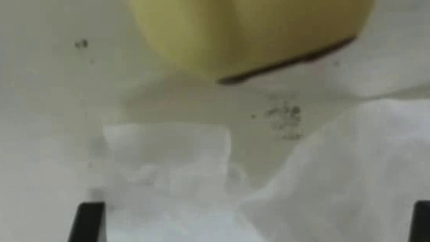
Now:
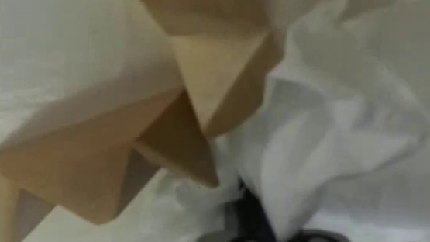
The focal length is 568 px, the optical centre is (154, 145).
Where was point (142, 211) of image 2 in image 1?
out of view
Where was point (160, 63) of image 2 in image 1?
out of view
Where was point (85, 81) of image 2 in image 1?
out of view
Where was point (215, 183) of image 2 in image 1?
out of view
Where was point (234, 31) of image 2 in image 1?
out of view
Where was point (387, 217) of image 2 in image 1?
out of view
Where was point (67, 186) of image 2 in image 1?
out of view
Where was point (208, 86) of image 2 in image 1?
out of view
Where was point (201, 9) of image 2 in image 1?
out of view
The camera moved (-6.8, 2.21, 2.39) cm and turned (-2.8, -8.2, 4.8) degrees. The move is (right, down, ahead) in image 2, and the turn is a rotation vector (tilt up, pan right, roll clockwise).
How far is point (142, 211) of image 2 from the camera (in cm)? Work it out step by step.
Same point in image 1: out of view, so can't triangulate
Depth ≈ 17.6 cm
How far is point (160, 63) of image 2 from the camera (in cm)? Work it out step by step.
Same point in image 1: out of view, so can't triangulate
Depth ≈ 14.9 cm
